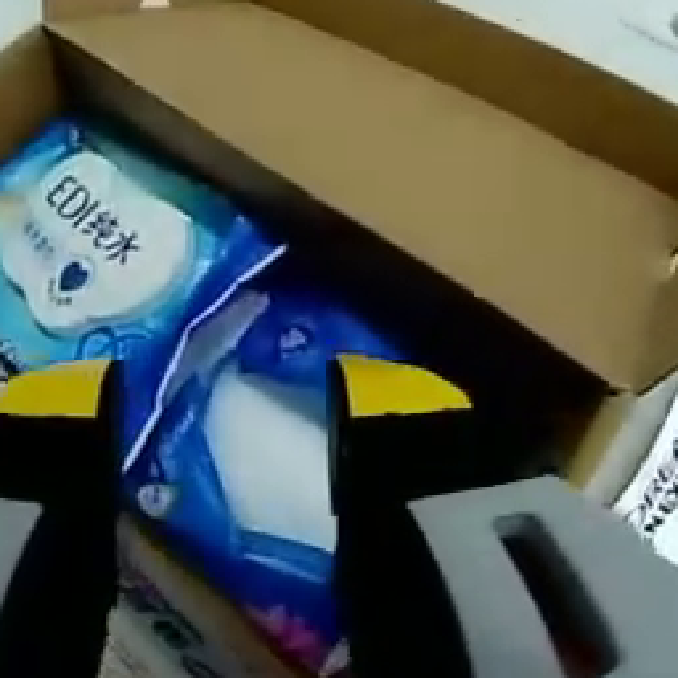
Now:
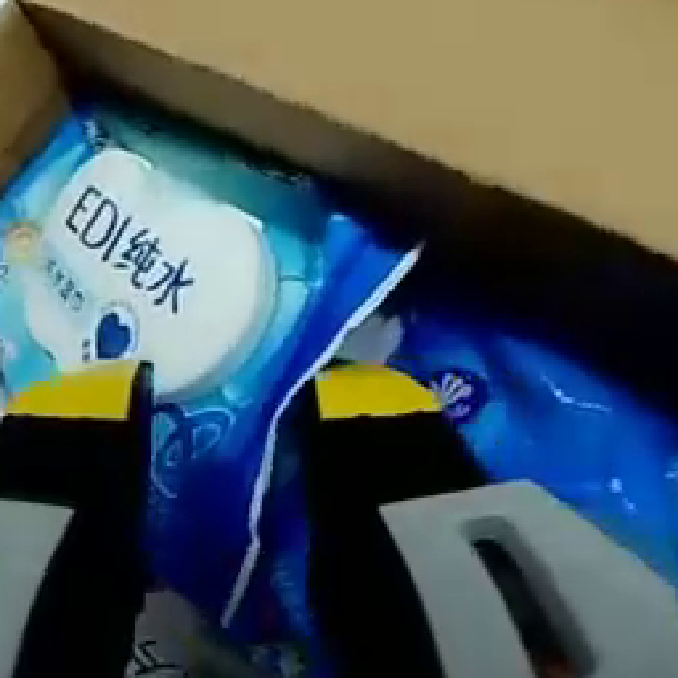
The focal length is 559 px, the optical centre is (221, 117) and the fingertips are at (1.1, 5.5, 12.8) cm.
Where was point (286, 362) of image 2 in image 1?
[190, 304]
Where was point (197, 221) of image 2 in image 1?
[145, 210]
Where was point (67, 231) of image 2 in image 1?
[46, 204]
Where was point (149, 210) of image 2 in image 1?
[112, 198]
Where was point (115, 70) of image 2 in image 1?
[104, 94]
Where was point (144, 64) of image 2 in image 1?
[129, 96]
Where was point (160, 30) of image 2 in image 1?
[148, 76]
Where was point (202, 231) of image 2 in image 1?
[149, 217]
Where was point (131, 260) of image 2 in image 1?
[95, 229]
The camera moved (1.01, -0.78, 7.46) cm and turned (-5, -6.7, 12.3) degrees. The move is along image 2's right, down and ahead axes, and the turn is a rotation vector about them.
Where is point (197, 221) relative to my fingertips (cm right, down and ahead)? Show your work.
In image 1: (145, 210)
Lens distortion: small
Corrected for the turn = (145, 210) rotated by (5, 6.7, -12.3) degrees = (227, 167)
Parallax in y = 167 - 221 = -54 px
Pixels from centre = 167 - 117 = 50 px
Depth = (focal length · move down - pixels from centre · move ahead) / parallax = (559 · (-0.78) - 50 · 7.46) / (-54) = (-436.02 - 373) / (-54) = -809.02 / (-54) = 15.0 cm
Right of the camera = (x - centre x) · depth / focal length = (197 - 221) · 15.0 / 559 = -0.6 cm
Down from the camera = (y - centre y) · depth / focal length = (221 - 117) · 15.0 / 559 = 2.8 cm
Offset = (right, down, depth) - fingertips = (-0.6, 2.8, 15.0) - (1.1, 5.5, 12.8) = (-1.7, -2.7, 2.2) cm
Between the fingers? no
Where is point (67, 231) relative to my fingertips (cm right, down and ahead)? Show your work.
In image 1: (46, 204)
Lens distortion: small
Corrected for the turn = (46, 204) rotated by (5, 6.7, -12.3) degrees = (133, 180)
Parallax in x = 133 - 67 = 66 px
Pixels from centre = 133 - 221 = -88 px
Depth = (focal length · move right - pixels from centre · move ahead) / parallax = (559 · 1.01 - (-88) · 7.46) / 66 = (564.59 - (-656.48)) / 66 = 1221.07 / 66 = 18.5 cm
Right of the camera ≈ -5.3 cm
Down from the camera ≈ 3.9 cm
Offset = (right, down, depth) - fingertips = (-5.3, 3.9, 18.5) - (1.1, 5.5, 12.8) = (-6.4, -1.6, 5.7) cm
Between the fingers? no
